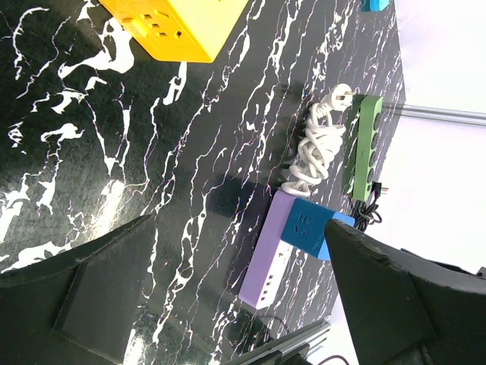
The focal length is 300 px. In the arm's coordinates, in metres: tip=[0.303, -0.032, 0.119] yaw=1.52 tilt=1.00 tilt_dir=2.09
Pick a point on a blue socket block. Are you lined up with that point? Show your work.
Blue socket block: pixel (307, 218)
Spot straight below the gripper: (119, 174)
Gap right in the picture ≈ 0.198 m
Gap up in the picture ≈ -0.100 m
Picture right, in the arm's axes = (cos(yaw), sin(yaw)) = (cos(1.52), sin(1.52)) = (0.051, 0.999)
Picture up, in the arm's axes = (-sin(yaw), cos(yaw)) = (-0.999, 0.051)
Move = gap right × picture right + gap up × picture up = 0.198 × (0.051, 0.999) + (-0.100) × (-0.999, 0.051) = (0.110, 0.193) m
Target = tip + move = (0.303, -0.032) + (0.110, 0.193) = (0.413, 0.161) m
Length of the move = √(0.110² + 0.193²) = 0.222 m
Lined up (within 0.02 m)? 0.222 ≥ 0.02, so no
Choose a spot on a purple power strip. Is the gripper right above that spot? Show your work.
Purple power strip: pixel (272, 252)
Spot straight below the gripper: (119, 174)
Gap right in the picture ≈ 0.179 m
Gap up in the picture ≈ -0.156 m
Picture right, in the arm's axes = (cos(yaw), sin(yaw)) = (cos(1.52), sin(1.52)) = (0.051, 0.999)
Picture up, in the arm's axes = (-sin(yaw), cos(yaw)) = (-0.999, 0.051)
Move = gap right × picture right + gap up × picture up = 0.179 × (0.051, 0.999) + (-0.156) × (-0.999, 0.051) = (0.165, 0.171) m
Target = tip + move = (0.303, -0.032) + (0.165, 0.171) = (0.468, 0.139) m
Length of the move = √(0.165² + 0.171²) = 0.238 m
Lined up (within 0.02 m)? 0.238 ≥ 0.02, so no
